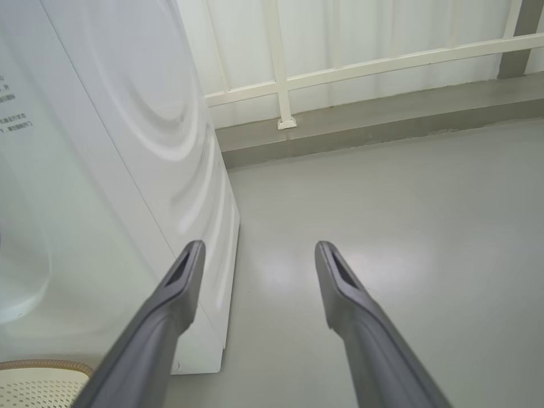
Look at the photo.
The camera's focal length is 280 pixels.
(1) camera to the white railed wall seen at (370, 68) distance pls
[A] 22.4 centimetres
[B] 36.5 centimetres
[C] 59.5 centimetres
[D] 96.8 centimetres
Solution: D
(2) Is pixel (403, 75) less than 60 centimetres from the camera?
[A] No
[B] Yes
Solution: A
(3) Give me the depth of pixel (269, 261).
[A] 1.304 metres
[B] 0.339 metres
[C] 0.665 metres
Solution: C
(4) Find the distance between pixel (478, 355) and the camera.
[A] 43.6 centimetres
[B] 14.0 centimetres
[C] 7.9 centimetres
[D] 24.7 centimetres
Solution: A
